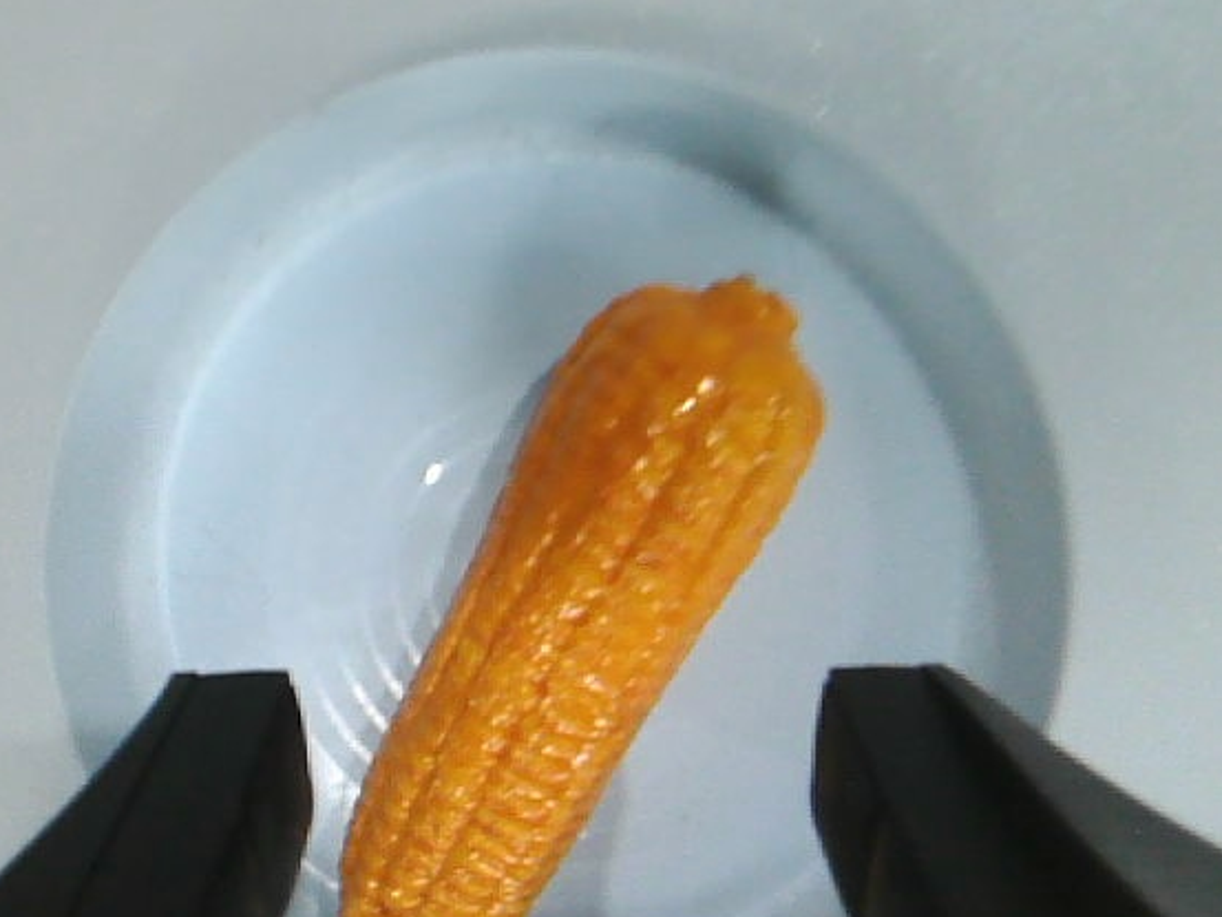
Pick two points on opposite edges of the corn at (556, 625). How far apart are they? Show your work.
Physical span ≈ 3.9 cm
Opposite edges: (465, 580), (666, 681)
Span in the image = √((666 − 465)² + (681 − 580)²) = 225 px
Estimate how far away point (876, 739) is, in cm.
9.8
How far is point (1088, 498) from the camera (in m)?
0.191
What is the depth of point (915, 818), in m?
0.088
